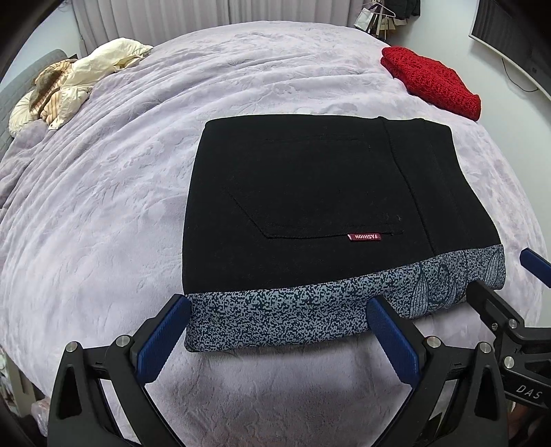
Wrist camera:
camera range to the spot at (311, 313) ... 10.3 centimetres
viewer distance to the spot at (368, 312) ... 10.2 centimetres
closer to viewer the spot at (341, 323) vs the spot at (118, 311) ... the spot at (341, 323)
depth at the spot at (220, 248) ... 12.0 centimetres
